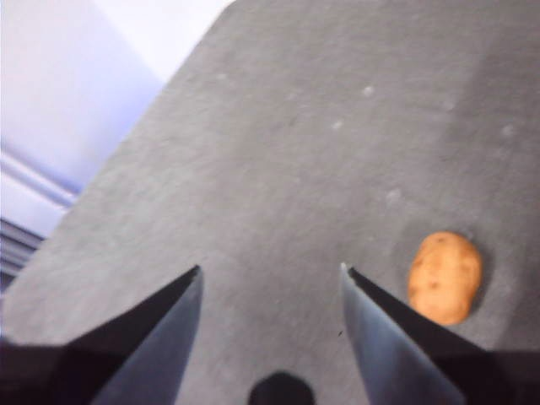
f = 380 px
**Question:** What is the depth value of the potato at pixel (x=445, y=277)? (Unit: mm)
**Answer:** Maybe 350 mm.

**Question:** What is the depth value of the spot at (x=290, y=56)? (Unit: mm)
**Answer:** Maybe 668 mm.

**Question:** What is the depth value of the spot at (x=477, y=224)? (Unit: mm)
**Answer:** Maybe 407 mm.

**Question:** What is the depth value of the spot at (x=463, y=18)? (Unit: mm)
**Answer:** Maybe 548 mm.

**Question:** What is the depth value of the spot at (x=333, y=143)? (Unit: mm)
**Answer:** Maybe 538 mm.

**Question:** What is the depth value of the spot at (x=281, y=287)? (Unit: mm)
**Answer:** Maybe 467 mm.

